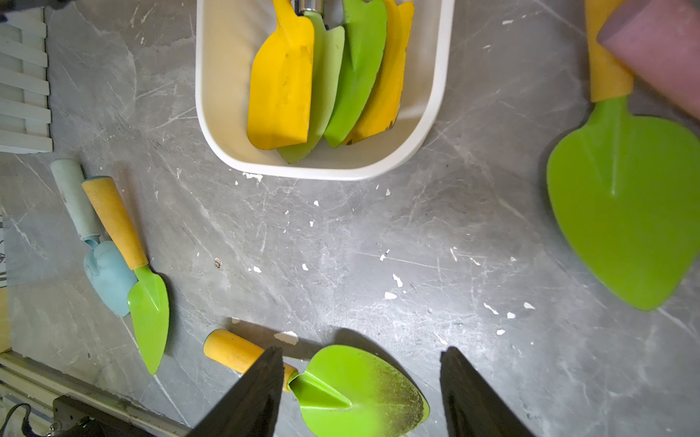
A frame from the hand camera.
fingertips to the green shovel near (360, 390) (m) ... right 0.004 / down 0.110 / forward 0.054
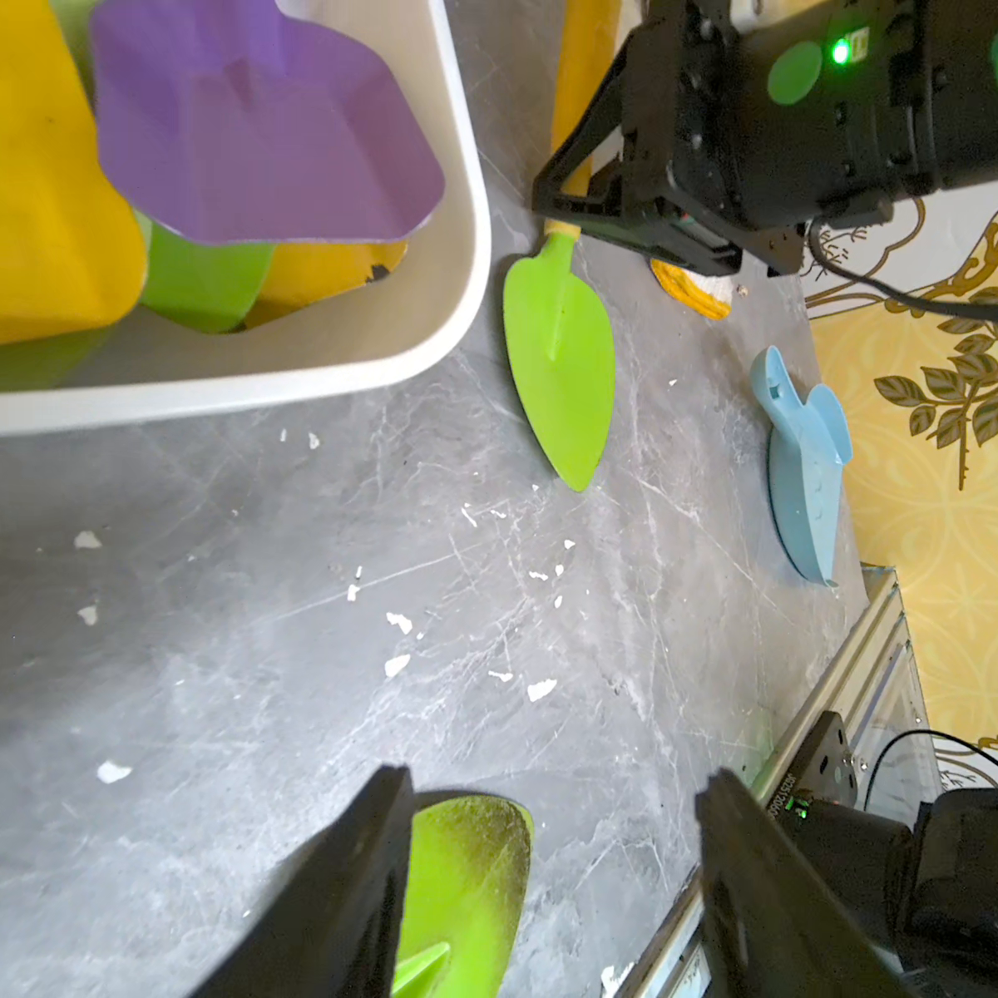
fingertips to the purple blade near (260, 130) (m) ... left 0.071 / up 0.099 / forward 0.101
